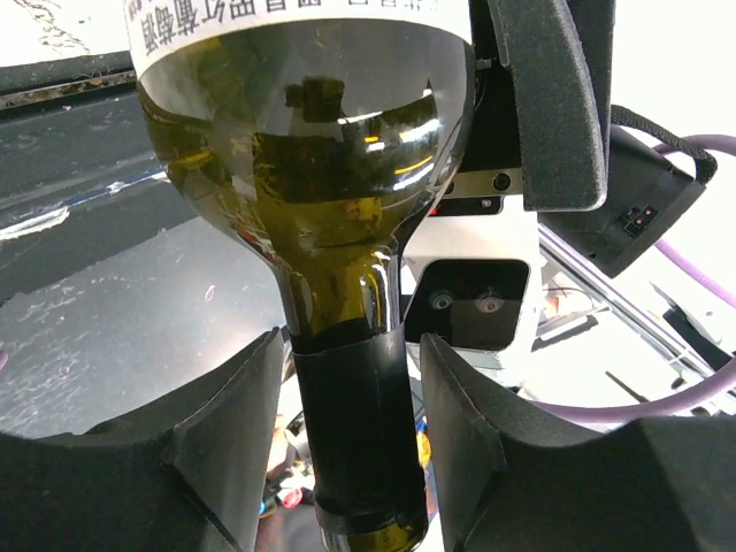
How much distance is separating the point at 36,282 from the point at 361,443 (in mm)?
280

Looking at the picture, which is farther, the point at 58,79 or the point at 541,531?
the point at 58,79

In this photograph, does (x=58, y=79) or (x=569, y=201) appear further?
(x=58, y=79)

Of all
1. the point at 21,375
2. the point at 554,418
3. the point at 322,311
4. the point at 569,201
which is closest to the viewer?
the point at 554,418

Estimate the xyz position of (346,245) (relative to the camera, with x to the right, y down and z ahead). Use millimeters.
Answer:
(-5, -8, 96)

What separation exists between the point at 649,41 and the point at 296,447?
2.967ft

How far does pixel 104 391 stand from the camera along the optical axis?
451 millimetres

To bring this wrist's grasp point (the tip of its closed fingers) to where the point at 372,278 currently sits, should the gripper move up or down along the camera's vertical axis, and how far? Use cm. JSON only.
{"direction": "up", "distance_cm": 1.9}

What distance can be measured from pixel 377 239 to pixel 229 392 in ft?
0.145

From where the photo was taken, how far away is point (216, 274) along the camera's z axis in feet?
1.520

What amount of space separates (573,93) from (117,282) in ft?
1.136

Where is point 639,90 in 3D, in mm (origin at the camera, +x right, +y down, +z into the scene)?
(377, -269, 626)

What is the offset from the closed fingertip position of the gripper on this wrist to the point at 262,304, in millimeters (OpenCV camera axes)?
(-144, 12, 474)

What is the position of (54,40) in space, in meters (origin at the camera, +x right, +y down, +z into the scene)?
(-0.141, -0.107, 0.199)

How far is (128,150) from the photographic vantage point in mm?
271

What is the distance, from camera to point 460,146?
0.329 feet

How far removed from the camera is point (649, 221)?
192 millimetres

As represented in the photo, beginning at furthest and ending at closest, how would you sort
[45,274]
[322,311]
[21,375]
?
1. [21,375]
2. [45,274]
3. [322,311]

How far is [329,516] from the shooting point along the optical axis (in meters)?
0.113

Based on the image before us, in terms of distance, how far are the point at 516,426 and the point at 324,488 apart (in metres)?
0.063

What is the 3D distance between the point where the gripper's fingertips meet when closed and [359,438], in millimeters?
46

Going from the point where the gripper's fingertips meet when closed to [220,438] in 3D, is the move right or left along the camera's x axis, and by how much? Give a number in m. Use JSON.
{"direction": "left", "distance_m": 0.022}

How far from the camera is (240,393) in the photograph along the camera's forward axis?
0.098 m

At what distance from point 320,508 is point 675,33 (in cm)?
71.6

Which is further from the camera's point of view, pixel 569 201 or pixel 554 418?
pixel 569 201

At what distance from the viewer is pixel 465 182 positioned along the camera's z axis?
0.531ft

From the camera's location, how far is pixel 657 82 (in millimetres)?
610
